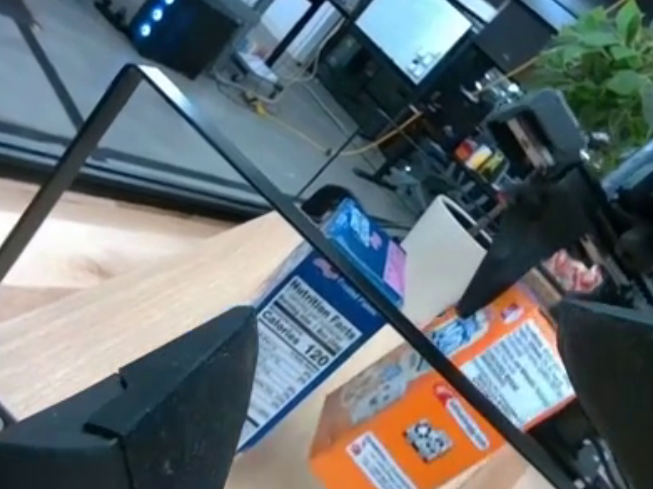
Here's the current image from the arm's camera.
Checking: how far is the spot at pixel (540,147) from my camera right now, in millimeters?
263 millimeters.

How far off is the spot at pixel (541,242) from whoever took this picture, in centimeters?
26.3 centimeters.

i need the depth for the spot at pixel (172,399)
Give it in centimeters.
I'd estimate 7.3 centimeters.

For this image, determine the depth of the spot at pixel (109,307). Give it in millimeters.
Somewhere near 277 millimeters.

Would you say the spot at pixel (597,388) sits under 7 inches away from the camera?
Yep.

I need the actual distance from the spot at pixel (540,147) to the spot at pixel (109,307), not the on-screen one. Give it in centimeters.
23.0 centimeters or so.

